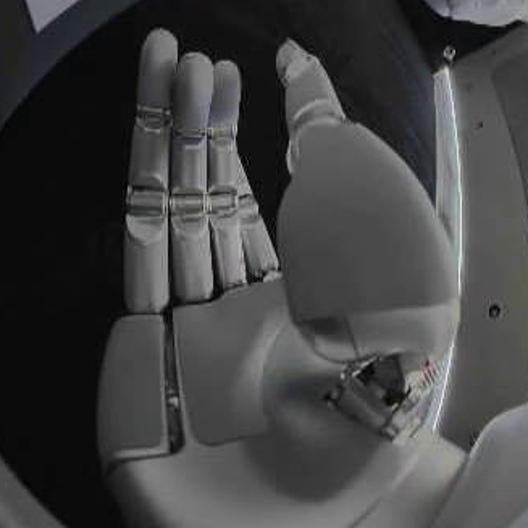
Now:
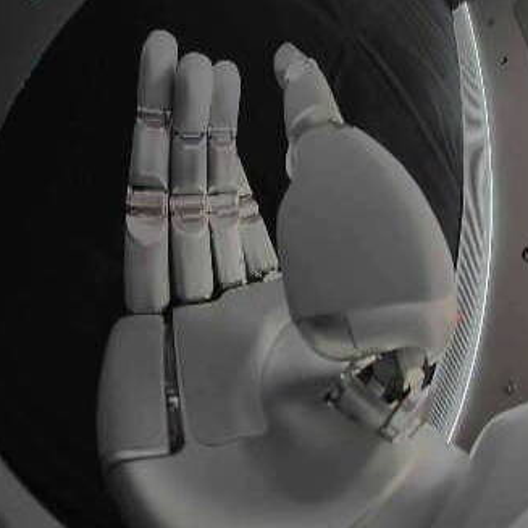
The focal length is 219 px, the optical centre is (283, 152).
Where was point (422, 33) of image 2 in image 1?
[402, 94]
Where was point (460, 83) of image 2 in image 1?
[437, 144]
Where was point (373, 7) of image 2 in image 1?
[357, 66]
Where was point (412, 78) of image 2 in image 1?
[388, 137]
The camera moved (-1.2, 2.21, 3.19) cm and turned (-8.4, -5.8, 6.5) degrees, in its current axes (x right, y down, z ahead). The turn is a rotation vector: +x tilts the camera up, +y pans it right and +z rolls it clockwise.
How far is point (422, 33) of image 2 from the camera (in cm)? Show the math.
In image 1: (402, 94)
Lens distortion: too large to triangulate
Estimated depth ≈ 148.2 cm
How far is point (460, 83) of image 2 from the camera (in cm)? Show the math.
In image 1: (437, 144)
Lens distortion: too large to triangulate
Estimated depth ≈ 191.0 cm
